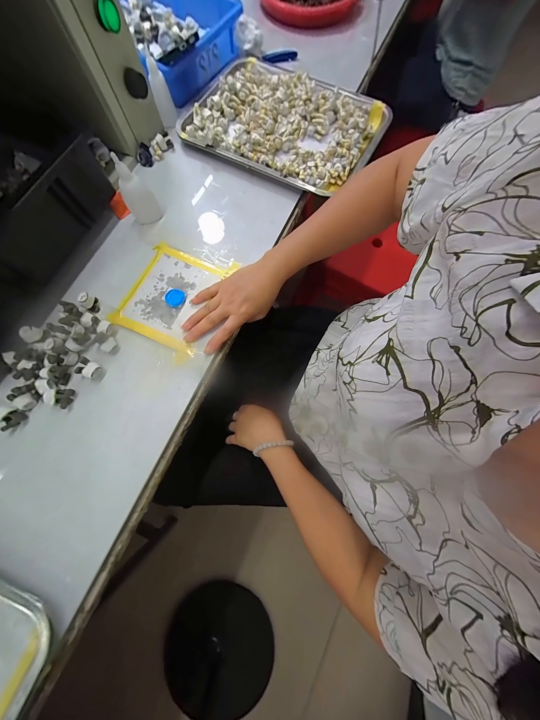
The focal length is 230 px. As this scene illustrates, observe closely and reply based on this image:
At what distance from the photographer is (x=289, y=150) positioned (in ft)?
1.409

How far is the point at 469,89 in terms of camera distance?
0.746 metres

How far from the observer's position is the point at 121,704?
0.973 metres

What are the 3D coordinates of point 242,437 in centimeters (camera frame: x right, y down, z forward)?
(-4.6, 13.1, 38.3)

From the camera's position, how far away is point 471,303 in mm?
140

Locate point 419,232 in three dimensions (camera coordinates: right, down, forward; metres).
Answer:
(0.133, -0.115, 0.204)

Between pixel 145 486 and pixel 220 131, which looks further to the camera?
pixel 220 131

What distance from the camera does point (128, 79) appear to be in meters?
0.363

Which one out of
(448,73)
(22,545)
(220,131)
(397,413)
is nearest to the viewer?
(397,413)

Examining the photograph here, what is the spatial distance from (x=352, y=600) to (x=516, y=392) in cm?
29.8

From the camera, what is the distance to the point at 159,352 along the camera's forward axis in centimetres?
32.9

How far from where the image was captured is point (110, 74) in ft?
1.112

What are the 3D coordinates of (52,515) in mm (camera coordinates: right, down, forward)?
(-261, 186, 272)

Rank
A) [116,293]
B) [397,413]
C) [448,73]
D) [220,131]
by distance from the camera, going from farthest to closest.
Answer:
[448,73] → [220,131] → [116,293] → [397,413]

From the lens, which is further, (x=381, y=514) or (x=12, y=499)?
(x=12, y=499)

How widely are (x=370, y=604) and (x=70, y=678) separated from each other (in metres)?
1.598

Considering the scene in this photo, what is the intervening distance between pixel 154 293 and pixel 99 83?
12.13 inches

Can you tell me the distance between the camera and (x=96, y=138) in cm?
39.1

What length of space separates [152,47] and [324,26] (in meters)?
0.403

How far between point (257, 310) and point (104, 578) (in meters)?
0.378

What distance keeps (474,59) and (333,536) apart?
1328 mm

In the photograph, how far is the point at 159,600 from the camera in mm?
848

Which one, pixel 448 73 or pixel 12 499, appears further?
pixel 448 73
